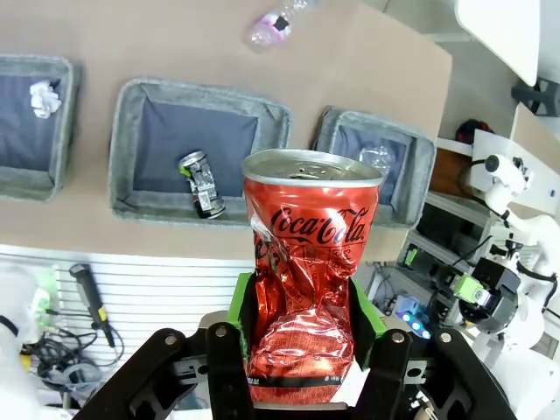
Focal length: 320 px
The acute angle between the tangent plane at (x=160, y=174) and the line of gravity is 89°.
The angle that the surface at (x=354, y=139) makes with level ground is 1°.
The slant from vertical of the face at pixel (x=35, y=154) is 89°.
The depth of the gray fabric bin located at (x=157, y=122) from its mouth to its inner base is 8 cm.
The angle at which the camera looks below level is 60°.
